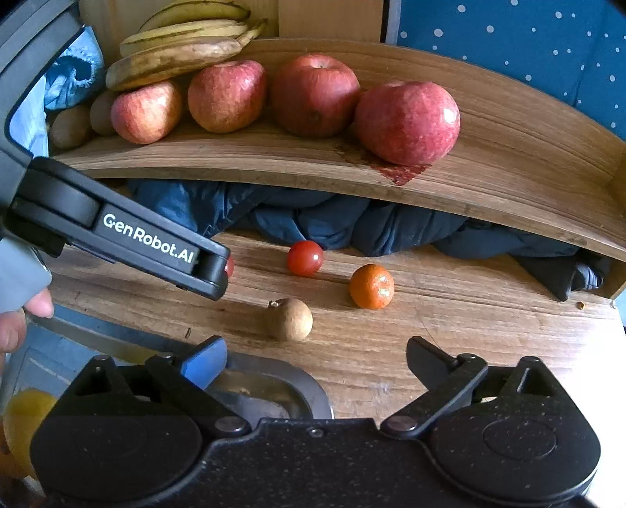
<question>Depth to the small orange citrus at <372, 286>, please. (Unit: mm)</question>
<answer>about 183 mm</answer>
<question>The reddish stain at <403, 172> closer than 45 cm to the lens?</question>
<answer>yes</answer>
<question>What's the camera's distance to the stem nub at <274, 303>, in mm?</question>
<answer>about 171 mm</answer>
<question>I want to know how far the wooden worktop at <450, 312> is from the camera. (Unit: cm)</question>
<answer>about 19.6 cm</answer>
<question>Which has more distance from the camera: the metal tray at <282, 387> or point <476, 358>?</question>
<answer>the metal tray at <282, 387></answer>
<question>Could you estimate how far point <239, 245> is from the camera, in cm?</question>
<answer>about 23.2 cm</answer>
